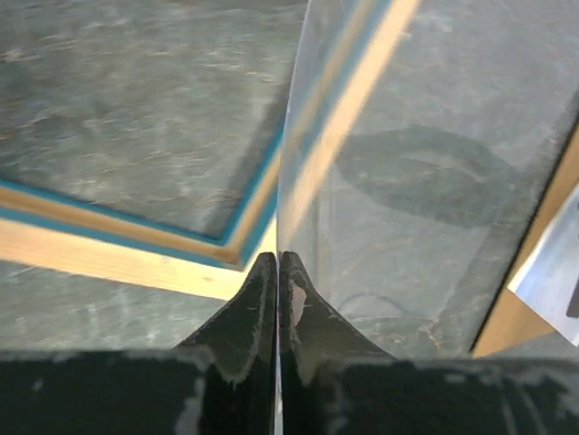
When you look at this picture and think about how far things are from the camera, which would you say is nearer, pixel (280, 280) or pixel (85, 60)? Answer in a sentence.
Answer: Looking at pixel (280, 280) and pixel (85, 60), the camera sits closer to pixel (280, 280).
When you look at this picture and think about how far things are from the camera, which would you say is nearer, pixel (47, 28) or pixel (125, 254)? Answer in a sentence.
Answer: Looking at pixel (47, 28) and pixel (125, 254), the camera sits closer to pixel (47, 28).
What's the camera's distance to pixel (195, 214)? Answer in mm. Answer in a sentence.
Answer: The camera's distance to pixel (195, 214) comes out to 211 mm.
